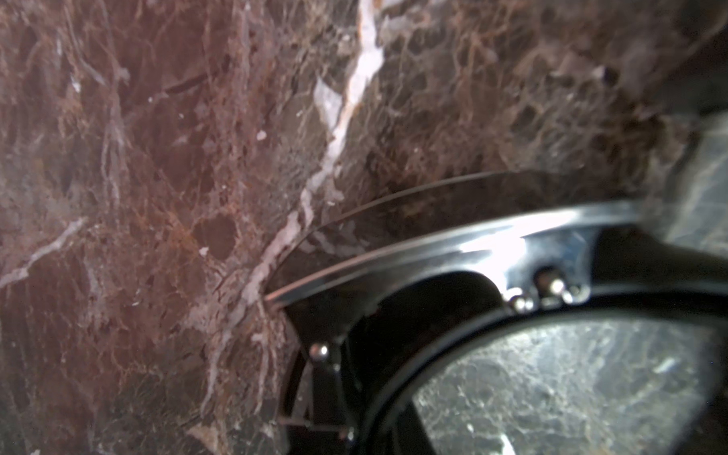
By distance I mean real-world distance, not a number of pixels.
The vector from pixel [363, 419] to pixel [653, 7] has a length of 122 millimetres.
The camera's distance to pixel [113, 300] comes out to 109 millimetres.
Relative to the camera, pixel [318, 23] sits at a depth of 79 millimetres.
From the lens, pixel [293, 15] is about 80 millimetres away.
